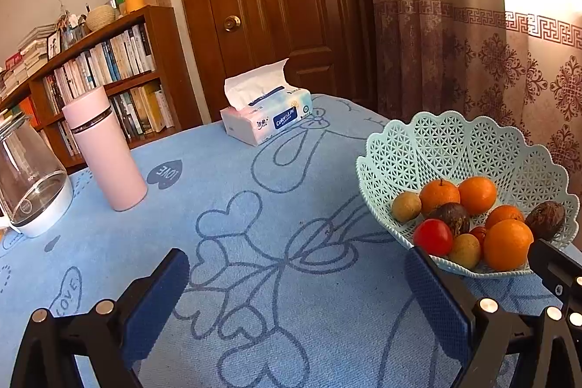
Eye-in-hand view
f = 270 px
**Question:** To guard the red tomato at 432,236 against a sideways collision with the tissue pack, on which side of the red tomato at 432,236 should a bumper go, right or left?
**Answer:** left

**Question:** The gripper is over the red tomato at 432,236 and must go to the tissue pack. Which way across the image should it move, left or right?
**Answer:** left

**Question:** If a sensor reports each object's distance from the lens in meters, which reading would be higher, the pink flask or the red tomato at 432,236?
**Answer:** the pink flask

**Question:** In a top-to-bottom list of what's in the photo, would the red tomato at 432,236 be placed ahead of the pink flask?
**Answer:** no

